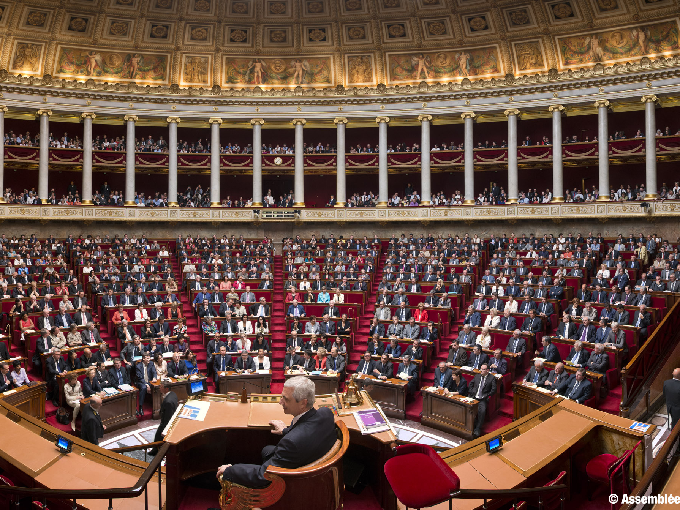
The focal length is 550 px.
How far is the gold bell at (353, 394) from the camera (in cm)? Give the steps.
Opposite edges: (352, 378), (352, 406)
True size ≈ 34.5 cm
Size in pixels = 406 - 378 = 28 px
Distance = focal length × true size / size in pixels = 550 × 34.5 / 28 = 677.7 cm
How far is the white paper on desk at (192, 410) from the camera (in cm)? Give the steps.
Opposite edges: (178, 417), (210, 403)
True size ≈ 38.4 cm
Size in pixels = √((210 - 178)² + (417 - 403)²) = 35 px
Distance = focal length × true size / size in pixels = 550 × 38.4 / 35 = 603.4 cm
